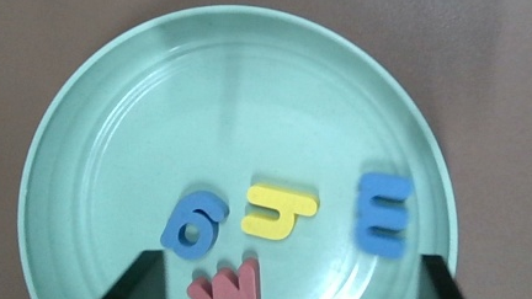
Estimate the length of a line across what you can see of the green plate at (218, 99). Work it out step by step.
Real span ≈ 19.6 cm
Opposite edges: (20, 198), (452, 198)
Span in pixels = 452 - 20 = 432 px
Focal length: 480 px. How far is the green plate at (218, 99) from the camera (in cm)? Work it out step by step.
Depth = focal length × real span / span in pixels = 480 × 19.6 / 432 = 21.8 cm
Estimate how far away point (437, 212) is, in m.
0.207
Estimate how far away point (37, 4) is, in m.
0.247
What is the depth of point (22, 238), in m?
0.220
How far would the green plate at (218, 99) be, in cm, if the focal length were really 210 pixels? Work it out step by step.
Depth = focal length × real span / span in pixels = 210 × 19.6 / 432 = 9.5 cm
